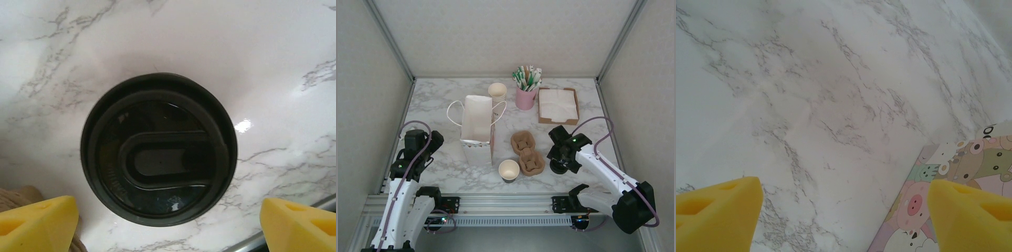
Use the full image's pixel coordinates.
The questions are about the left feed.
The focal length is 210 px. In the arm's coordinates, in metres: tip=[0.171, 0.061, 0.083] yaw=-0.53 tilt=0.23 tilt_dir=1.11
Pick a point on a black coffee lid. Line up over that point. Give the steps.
Black coffee lid: at (158, 149)
Going straight down, the gripper lands at: (170, 175)
Offset right in the picture ≈ -0.007 m
Offset up in the picture ≈ 0.017 m
Picture right, in the arm's axes = (cos(yaw), sin(yaw)) = (cos(-0.53), sin(-0.53)) = (0.863, -0.506)
Picture up, in the arm's axes = (-sin(yaw), cos(yaw)) = (0.506, 0.863)
Move = offset right × picture right + offset up × picture up = -0.007 × (0.863, -0.506) + 0.017 × (0.506, 0.863) = (0.003, 0.018) m
Goal = tip + move = (0.171, 0.061) + (0.003, 0.018) = (0.174, 0.079) m
Distance to move = √(0.003² + 0.018²) = 0.018 m
Lined up before the move (within 0.02 m)? 0.018 < 0.02, so yes
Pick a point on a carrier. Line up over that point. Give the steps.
Carrier: at (15, 197)
Going straight down, the gripper lands at: (170, 175)
Offset right in the picture ≈ -0.098 m
Offset up in the picture ≈ -0.015 m
Picture right, in the arm's axes = (cos(yaw), sin(yaw)) = (cos(-0.53), sin(-0.53)) = (0.863, -0.506)
Picture up, in the arm's axes = (-sin(yaw), cos(yaw)) = (0.506, 0.863)
Move = offset right × picture right + offset up × picture up = -0.098 × (0.863, -0.506) + (-0.015) × (0.506, 0.863) = (-0.092, 0.037) m
Goal = tip + move = (0.171, 0.061) + (-0.092, 0.037) = (0.079, 0.098) m
Distance to move = √((-0.092)² + 0.037²) = 0.099 m
Lined up before the move (within 0.02 m)? 0.099 ≥ 0.02, so no
